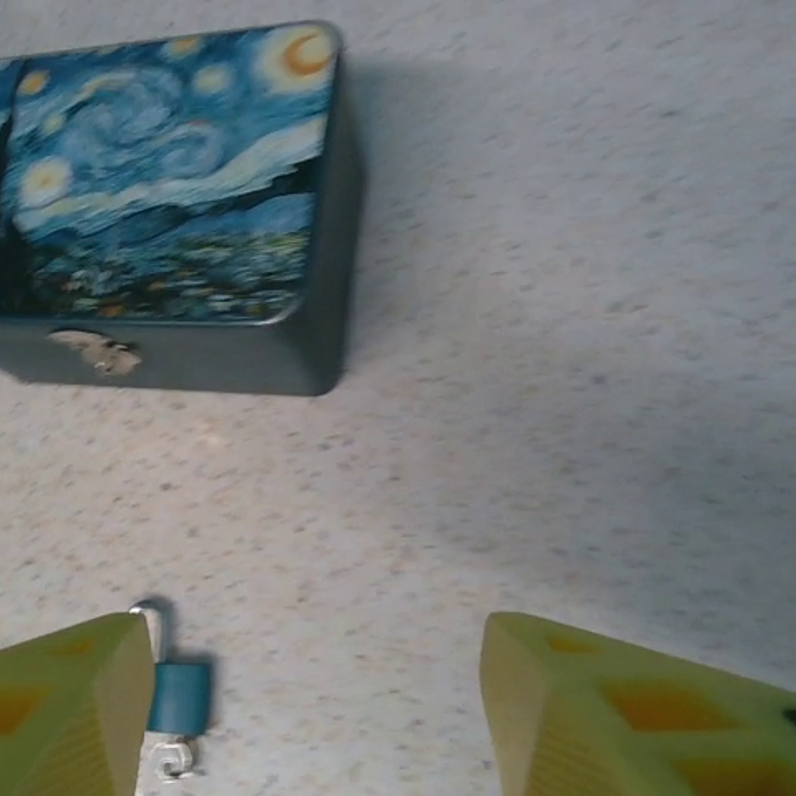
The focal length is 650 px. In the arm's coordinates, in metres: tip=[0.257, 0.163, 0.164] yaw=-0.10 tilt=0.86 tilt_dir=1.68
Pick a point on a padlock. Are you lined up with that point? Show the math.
Padlock: at (179, 712)
Spot straight below the gripper: (414, 654)
Offset right in the picture ≈ -0.087 m
Offset up in the picture ≈ -0.019 m
Picture right, in the arm's axes = (cos(yaw), sin(yaw)) = (cos(-0.10), sin(-0.10)) = (0.995, -0.100)
Picture up, in the arm's axes = (-sin(yaw), cos(yaw)) = (0.100, 0.995)
Move = offset right * picture right + offset up * picture up = -0.087 * (0.995, -0.100) + (-0.019) * (0.100, 0.995) = (-0.088, -0.010) m
Goal = tip + move = (0.257, 0.163) + (-0.088, -0.010) = (0.169, 0.153) m
Distance to move = sqrt((-0.088)^2 + (-0.010)^2) = 0.089 m
Lined up (within 0.02 m)? 0.089 >= 0.02, so no
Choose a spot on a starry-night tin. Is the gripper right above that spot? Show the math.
Starry-night tin: at (135, 219)
Spot straight below the gripper: (414, 654)
Offset right in the picture ≈ -0.084 m
Offset up in the picture ≈ 0.147 m
Picture right, in the arm's axes = (cos(yaw), sin(yaw)) = (cos(-0.10), sin(-0.10)) = (0.995, -0.100)
Picture up, in the arm's axes = (-sin(yaw), cos(yaw)) = (0.100, 0.995)
Move = offset right * picture right + offset up * picture up = -0.084 * (0.995, -0.100) + 0.147 * (0.100, 0.995) = (-0.069, 0.155) m
Goal = tip + move = (0.257, 0.163) + (-0.069, 0.155) = (0.188, 0.318) m
Distance to move = sqrt((-0.069)^2 + 0.155^2) = 0.170 m
Lined up (within 0.02 m)? 0.170 >= 0.02, so no
